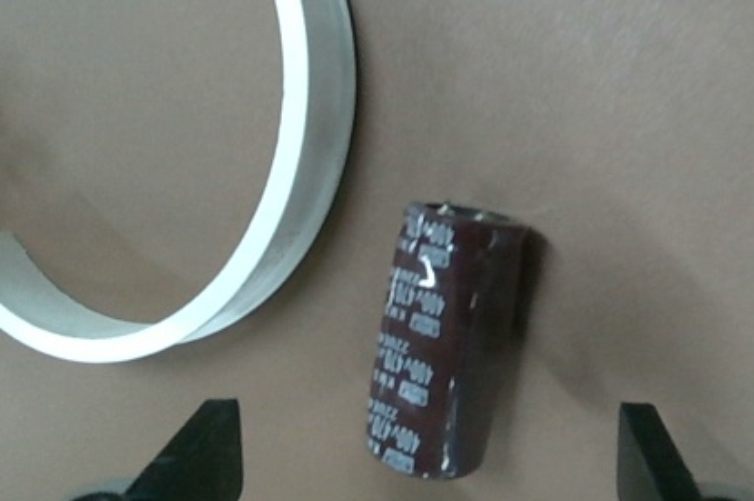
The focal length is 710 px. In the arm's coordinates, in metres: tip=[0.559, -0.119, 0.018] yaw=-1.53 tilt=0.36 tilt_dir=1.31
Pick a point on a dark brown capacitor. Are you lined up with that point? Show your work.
Dark brown capacitor: at (446, 338)
Where the gripper would land: (428, 446)
Gap right in the picture ≈ 0.005 m
Gap up in the picture ≈ 0.026 m
Picture right, in the arm's axes = (cos(yaw), sin(yaw)) = (cos(-1.53), sin(-1.53)) = (0.041, -0.999)
Picture up, in the arm's axes = (-sin(yaw), cos(yaw)) = (0.999, 0.041)
Move = gap right × picture right + gap up × picture up = 0.005 × (0.041, -0.999) + 0.026 × (0.999, 0.041) = (0.026, -0.004) m
Goal = tip + move = (0.559, -0.119) + (0.026, -0.004) = (0.585, -0.123) m
Distance to move = √(0.026² + (-0.004)²) = 0.026 m
Lined up (within 0.02 m)? 0.026 ≥ 0.02, so no
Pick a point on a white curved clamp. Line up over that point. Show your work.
White curved clamp: at (287, 155)
Where the gripper would land: (428, 446)
Gap right in the picture ≈ -0.038 m
Gap up in the picture ≈ 0.070 m
Picture right, in the arm's axes = (cos(yaw), sin(yaw)) = (cos(-1.53), sin(-1.53)) = (0.041, -0.999)
Picture up, in the arm's axes = (-sin(yaw), cos(yaw)) = (0.999, 0.041)
Move = gap right × picture right + gap up × picture up = -0.038 × (0.041, -0.999) + 0.070 × (0.999, 0.041) = (0.068, 0.041) m
Goal = tip + move = (0.559, -0.119) + (0.068, 0.041) = (0.627, -0.078) m
Distance to move = √(0.068² + 0.041²) = 0.079 m
Already lined up (within 0.02 m)? 0.079 ≥ 0.02, so no
